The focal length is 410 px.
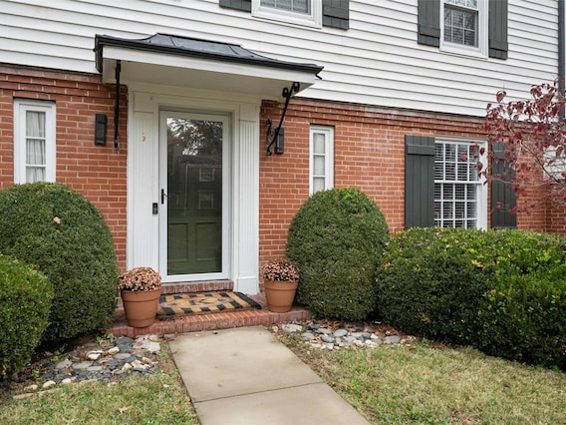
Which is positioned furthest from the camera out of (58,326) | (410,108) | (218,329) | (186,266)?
(410,108)

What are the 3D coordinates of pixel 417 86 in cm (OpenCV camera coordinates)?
(209, -197, 653)

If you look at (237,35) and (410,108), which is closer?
(237,35)

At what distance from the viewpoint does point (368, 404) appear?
282 centimetres

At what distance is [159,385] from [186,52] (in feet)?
10.0

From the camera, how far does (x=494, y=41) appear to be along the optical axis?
705cm

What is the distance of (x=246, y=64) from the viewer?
4.36 m

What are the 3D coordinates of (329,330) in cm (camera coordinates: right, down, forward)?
(48, 124, 436)

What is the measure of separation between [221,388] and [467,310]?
2377 millimetres

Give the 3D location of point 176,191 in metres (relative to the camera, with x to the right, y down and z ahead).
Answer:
(-1.34, -0.27, 5.17)

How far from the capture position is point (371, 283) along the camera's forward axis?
15.0 feet

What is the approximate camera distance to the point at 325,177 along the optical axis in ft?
19.3

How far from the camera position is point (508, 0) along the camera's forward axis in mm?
7219

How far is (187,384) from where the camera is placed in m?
3.05

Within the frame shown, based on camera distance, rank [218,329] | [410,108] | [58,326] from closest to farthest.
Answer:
[58,326], [218,329], [410,108]

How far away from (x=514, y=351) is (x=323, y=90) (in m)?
3.90

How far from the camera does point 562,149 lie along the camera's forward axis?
14.7ft

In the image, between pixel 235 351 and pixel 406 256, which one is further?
pixel 406 256

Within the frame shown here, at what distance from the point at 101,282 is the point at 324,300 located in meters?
2.27

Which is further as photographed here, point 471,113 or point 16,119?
point 471,113

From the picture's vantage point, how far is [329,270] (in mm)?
4505

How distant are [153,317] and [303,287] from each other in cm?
165

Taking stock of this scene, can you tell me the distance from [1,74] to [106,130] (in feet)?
3.76
